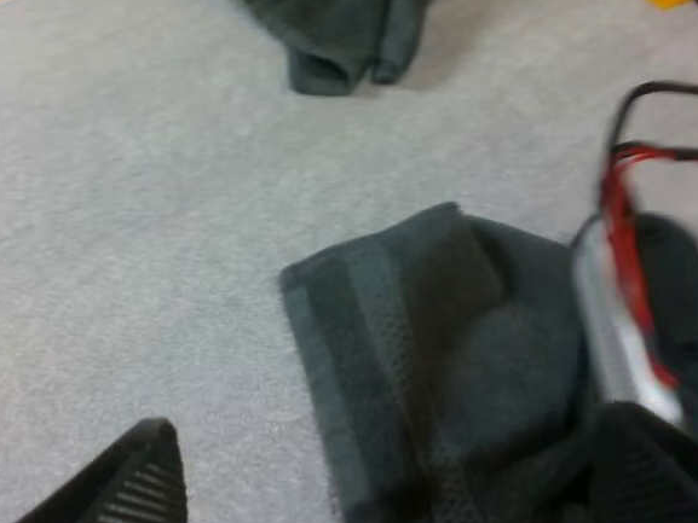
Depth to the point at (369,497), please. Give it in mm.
Around 387 mm.
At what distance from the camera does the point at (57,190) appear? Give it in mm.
Around 474 mm.
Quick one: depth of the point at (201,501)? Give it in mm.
Around 379 mm.
